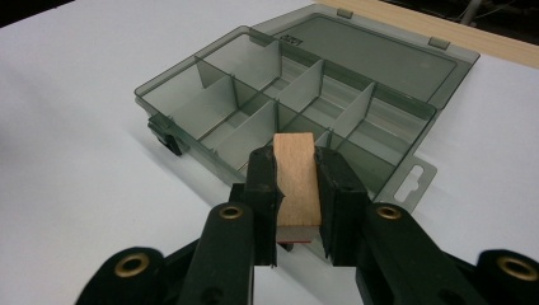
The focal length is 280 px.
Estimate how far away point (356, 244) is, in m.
0.072
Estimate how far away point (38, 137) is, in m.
0.251
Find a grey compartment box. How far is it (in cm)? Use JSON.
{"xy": [324, 73], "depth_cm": 24.3}
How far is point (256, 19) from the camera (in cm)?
36.3
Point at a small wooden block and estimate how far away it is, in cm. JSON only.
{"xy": [298, 216], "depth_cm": 7.7}
